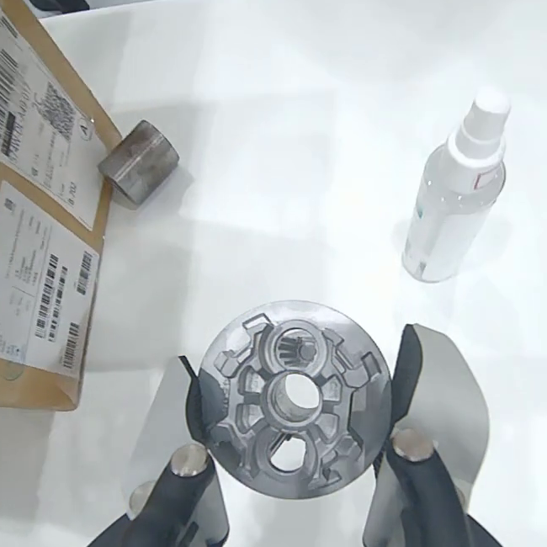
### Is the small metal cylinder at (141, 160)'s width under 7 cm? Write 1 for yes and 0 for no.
1

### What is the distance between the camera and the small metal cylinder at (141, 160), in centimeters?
That's 28.8 cm.

